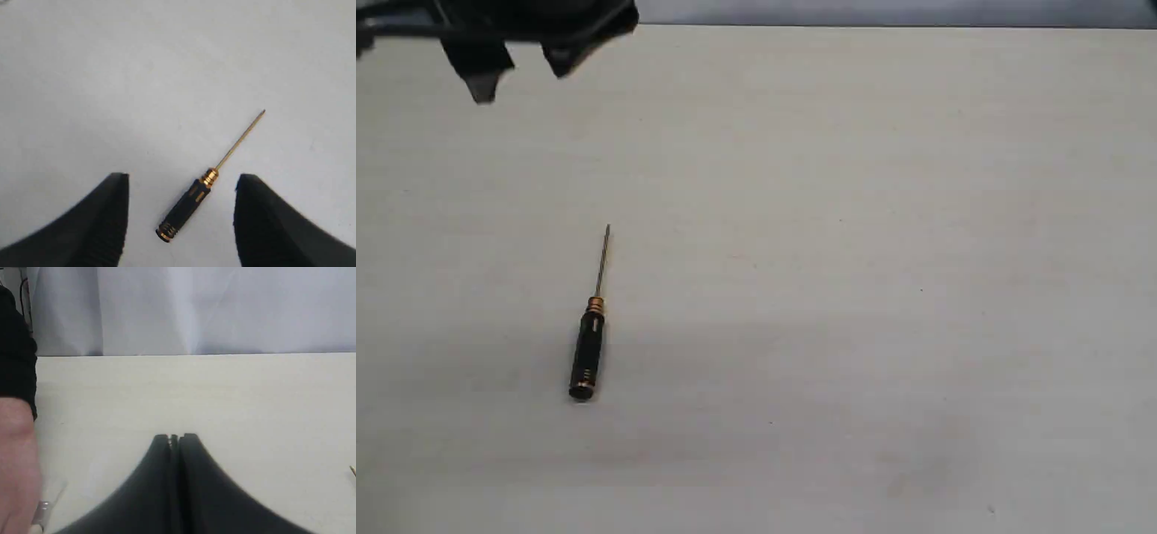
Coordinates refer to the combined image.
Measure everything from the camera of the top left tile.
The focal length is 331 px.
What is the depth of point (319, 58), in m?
0.37
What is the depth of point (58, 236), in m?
0.07
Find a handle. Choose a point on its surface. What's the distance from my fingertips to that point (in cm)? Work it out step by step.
Where the fingertips would meet: pixel (182, 198), depth ≈ 12.1 cm
Handle: pixel (186, 207), depth ≈ 33.7 cm
Forward = object depth − fingertip depth = 33.7 − 12.1 = 21.6 cm
Right of the fingertips ≈ 0.9 cm
Down from the fingertips ≈ 5.7 cm
Total distance = √(forward² + right² + down²) = √(21.6² + 0.9² + 5.7²) = 22.4 cm
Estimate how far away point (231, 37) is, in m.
0.39
